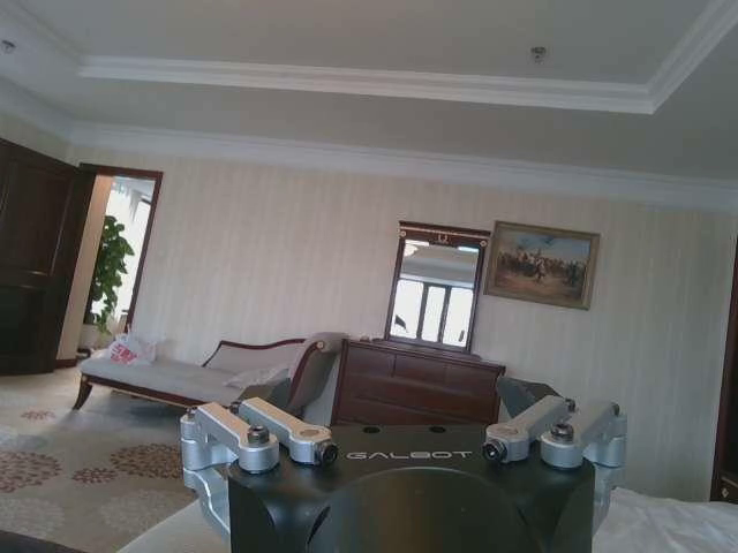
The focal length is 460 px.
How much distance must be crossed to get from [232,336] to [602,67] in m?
3.325

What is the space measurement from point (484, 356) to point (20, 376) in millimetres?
4006

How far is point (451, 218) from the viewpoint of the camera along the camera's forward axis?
3.736m

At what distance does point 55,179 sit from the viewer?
4128 mm

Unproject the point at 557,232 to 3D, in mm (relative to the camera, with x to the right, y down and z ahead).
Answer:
(1472, -392, 3570)

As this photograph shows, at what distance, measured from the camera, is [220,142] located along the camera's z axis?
4161 mm

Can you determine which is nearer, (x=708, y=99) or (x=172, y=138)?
(x=708, y=99)

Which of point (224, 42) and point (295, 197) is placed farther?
point (295, 197)

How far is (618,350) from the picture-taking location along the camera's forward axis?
3402 mm

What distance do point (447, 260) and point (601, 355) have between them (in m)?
1.361

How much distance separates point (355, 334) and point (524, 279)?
4.663 feet

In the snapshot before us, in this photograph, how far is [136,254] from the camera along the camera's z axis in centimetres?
461.2

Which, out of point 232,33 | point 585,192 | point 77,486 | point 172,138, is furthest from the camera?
point 172,138

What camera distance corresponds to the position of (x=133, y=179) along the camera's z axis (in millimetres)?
4336

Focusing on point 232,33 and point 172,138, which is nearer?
point 232,33

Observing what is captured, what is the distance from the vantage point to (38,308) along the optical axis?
4.141m

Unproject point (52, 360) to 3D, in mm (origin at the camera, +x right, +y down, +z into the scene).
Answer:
(-3017, 744, 4273)

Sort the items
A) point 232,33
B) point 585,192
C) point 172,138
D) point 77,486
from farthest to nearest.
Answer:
point 172,138
point 585,192
point 232,33
point 77,486

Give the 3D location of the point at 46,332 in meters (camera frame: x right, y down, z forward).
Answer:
(-3.014, 0.472, 4.193)

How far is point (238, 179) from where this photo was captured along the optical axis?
4.099 metres

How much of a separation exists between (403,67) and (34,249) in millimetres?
3573

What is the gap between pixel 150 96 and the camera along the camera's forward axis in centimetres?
349.5

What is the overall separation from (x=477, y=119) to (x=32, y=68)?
3.297 metres
